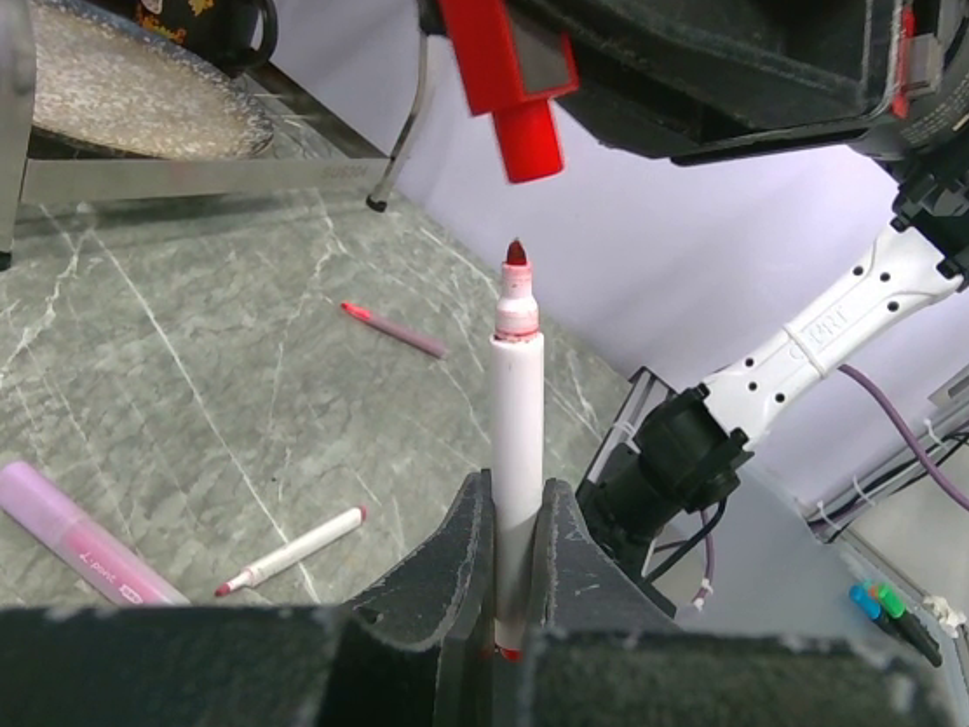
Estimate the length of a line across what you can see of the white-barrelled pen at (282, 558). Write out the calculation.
True size ≈ 10.8 cm
Edge pixels: (215, 596), (364, 513)
Size in the image = √((364 - 215)² + (596 - 513)²) = 171 px
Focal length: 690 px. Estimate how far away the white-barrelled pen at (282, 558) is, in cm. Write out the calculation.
Depth = focal length × true size / size in the image = 690 × 10.8 / 171 = 43.6 cm
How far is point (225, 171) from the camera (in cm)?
52.9
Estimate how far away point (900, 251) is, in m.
0.47
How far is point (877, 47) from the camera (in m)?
0.12
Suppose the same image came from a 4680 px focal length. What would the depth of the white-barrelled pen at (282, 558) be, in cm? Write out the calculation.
Depth = focal length × true size / size in the image = 4680 × 10.8 / 171 = 295.6 cm
